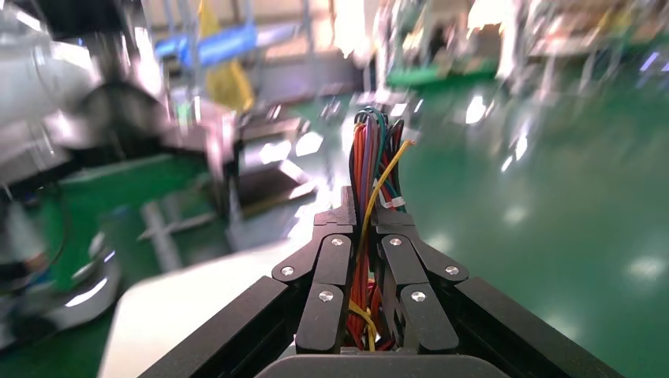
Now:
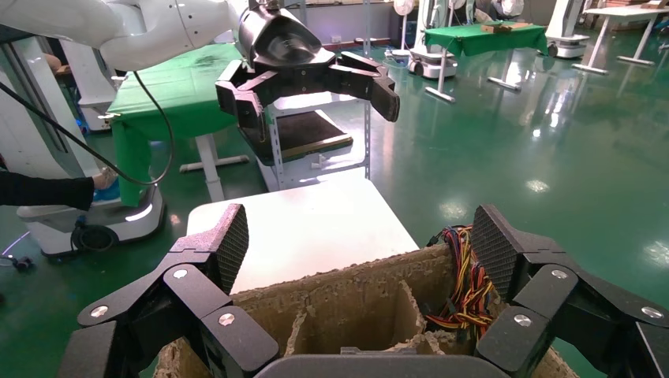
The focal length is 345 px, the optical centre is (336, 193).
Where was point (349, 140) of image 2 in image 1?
[313, 190]
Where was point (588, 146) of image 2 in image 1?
[556, 172]
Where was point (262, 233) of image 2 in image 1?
[202, 311]
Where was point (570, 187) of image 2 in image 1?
[546, 216]
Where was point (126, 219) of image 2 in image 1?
[68, 303]
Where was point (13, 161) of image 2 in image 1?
out of view
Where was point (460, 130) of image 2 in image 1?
[429, 168]
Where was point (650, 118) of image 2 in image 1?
[608, 140]
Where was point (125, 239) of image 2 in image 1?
[70, 324]
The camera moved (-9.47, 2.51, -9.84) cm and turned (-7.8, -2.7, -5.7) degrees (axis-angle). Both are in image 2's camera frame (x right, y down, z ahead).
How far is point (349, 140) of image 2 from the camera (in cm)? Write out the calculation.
Same point in image 1: (313, 190)
Lens distortion: small
Corrected for the turn = (313, 190) rotated by (7.8, 2.7, 5.7) degrees = (332, 141)
Shift in x = 332 - 349 = -17 px
Pixels from centre = 332 - 336 = -4 px
Depth = (focal length * move right - pixels from centre * move ahead) / shift = (345 * (-9.47) - (-4) * (-9.84)) / (-17) = (-3267.15 - 39.36) / (-17) = -3306.51 / (-17) = 194.5 cm
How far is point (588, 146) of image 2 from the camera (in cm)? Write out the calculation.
Same point in image 1: (556, 172)
Lens distortion: small
Corrected for the turn = (556, 172) rotated by (7.8, 2.7, 5.7) degrees = (586, 147)
Shift in x = 586 - 588 = -2 px, too small to triangulate
Estimated depth ≈ 259.0 cm
